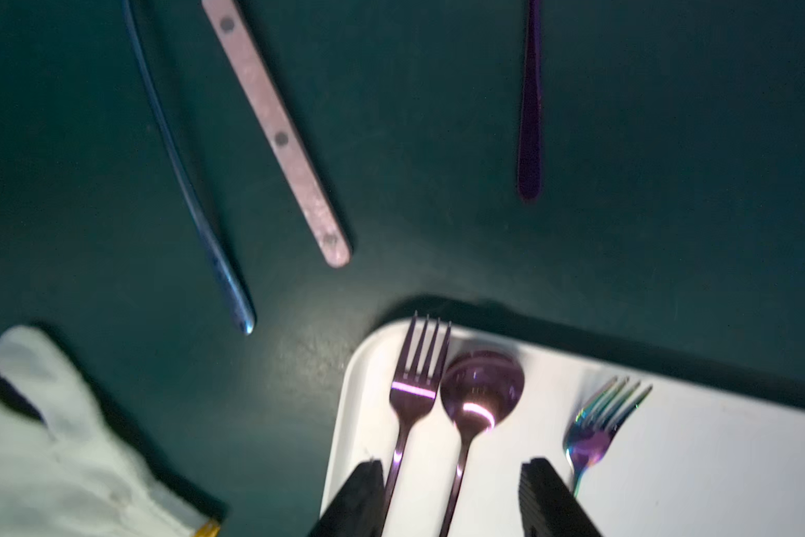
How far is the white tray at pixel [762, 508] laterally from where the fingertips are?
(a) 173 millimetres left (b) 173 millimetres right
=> b
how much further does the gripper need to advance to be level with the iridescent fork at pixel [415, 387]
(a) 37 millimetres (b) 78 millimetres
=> b
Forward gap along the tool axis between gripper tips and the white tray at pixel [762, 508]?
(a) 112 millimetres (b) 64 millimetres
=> b
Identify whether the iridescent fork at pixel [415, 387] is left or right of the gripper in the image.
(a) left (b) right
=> a
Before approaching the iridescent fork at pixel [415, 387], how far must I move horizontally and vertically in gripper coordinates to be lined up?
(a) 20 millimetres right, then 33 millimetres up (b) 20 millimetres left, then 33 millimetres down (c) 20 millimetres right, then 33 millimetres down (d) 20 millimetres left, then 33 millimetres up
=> b
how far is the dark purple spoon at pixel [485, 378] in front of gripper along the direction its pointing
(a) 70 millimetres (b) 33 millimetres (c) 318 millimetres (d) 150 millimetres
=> a
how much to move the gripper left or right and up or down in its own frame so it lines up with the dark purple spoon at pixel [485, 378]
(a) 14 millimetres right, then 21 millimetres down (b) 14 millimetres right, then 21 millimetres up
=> a
